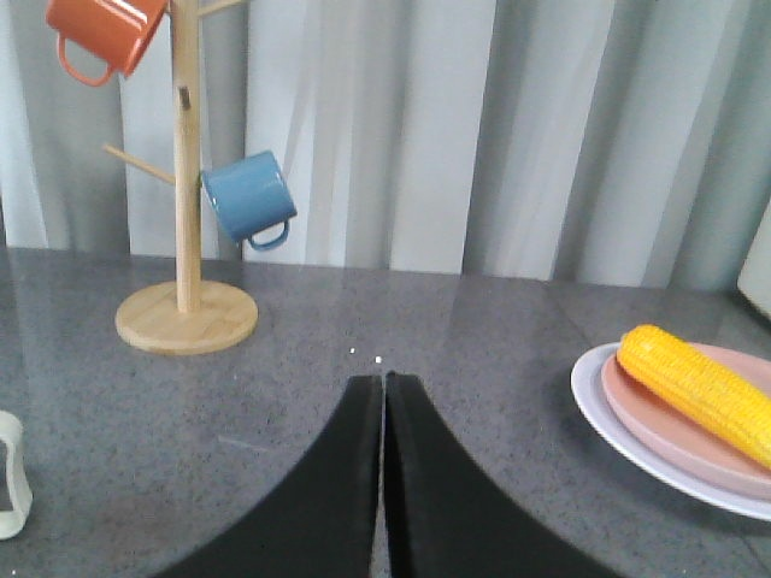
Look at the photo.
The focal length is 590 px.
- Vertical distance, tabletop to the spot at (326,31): 27.5 centimeters
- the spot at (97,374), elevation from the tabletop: 0.0 centimeters
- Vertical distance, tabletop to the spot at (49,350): 0.0 centimeters
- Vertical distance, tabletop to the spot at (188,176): 14.9 centimeters
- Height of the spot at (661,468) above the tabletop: 3.6 centimeters
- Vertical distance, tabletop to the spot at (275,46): 25.3 centimeters
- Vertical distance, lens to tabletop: 30.4 centimeters
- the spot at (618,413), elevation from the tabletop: 3.8 centimeters
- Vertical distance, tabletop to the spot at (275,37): 26.2 centimeters
